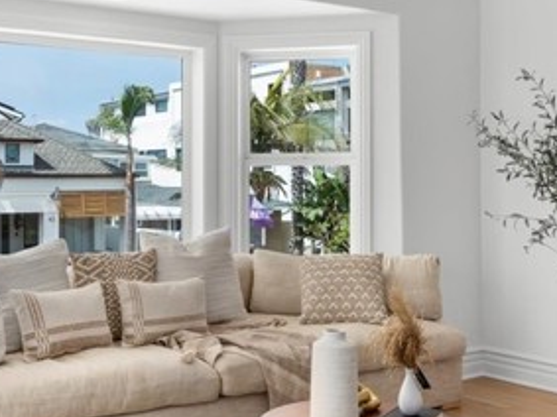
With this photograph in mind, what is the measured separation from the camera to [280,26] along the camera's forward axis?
205 inches

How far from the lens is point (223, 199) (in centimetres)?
524

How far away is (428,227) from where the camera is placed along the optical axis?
5206 mm

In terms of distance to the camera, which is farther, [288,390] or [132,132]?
[132,132]

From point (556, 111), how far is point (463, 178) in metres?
0.68

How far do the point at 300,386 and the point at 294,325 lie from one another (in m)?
0.64

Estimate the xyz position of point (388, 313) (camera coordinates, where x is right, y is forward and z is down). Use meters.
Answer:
(0.59, 4.62, 0.57)

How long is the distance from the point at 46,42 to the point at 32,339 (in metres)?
1.92

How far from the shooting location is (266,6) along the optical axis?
191 inches

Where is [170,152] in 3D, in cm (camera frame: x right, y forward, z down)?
(-67, 520, -35)

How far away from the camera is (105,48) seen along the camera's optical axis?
4918 mm

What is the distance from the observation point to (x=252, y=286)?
4.82m

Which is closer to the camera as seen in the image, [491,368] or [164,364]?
[164,364]

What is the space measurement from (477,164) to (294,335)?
1.99 meters

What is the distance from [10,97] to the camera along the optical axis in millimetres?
4593

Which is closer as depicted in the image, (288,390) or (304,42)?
(288,390)

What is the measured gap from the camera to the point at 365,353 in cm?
415

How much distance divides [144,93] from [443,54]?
1.85m

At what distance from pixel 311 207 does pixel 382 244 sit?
1.69 feet

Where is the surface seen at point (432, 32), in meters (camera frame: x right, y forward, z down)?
(0.93, 5.22, -1.07)

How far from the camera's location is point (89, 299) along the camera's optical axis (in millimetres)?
3726
